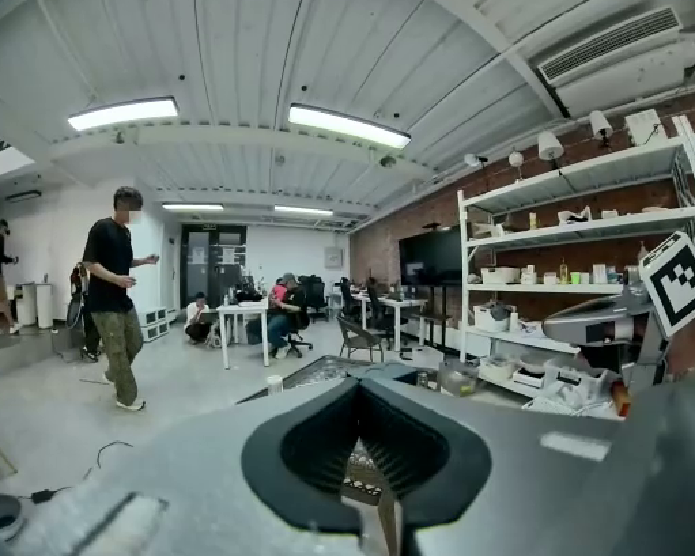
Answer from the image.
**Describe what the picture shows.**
A wide-angle view past a dark gripper shows a room with a person walking on the left, people near white tables at the back, and metal shelves full of items along a brick wall on the right.

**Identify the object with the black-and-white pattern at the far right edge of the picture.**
It is a white panel with a square black-and-white fiducial marker on it.

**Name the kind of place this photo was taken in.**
An office or workshop space

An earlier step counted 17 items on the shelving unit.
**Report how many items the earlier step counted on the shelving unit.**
The earlier step counted 17 items.

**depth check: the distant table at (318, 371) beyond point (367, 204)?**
No

